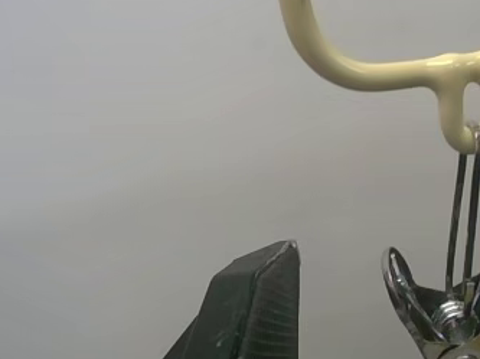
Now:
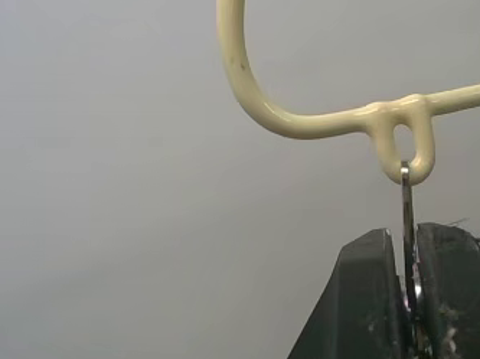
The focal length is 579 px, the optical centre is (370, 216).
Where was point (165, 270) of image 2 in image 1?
[104, 248]
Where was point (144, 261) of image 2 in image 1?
[83, 235]
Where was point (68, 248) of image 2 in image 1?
out of view
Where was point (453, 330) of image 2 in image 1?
on the gripper
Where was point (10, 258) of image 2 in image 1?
out of view
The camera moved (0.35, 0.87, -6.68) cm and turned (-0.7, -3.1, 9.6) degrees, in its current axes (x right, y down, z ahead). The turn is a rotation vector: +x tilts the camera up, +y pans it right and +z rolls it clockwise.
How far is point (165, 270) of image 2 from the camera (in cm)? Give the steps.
Match in image 1: (104, 248)
Lens distortion: small
Without the rotation = (104, 248) rotated by (0.7, 3.1, -9.6) degrees = (149, 281)
Parallax in x = 149 - 165 = -16 px
Pixels from centre = 149 - 370 = -221 px
Depth = (focal length * move right - pixels from centre * move ahead) / parallax = (579 * 0.35 - (-221) * (-6.68)) / (-16) = (202.65 - 1476.28) / (-16) = -1273.63 / (-16) = 79.6 cm
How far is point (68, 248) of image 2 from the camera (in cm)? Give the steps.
Match in image 1: out of view, so can't triangulate
Depth by eye: about 77.2 cm
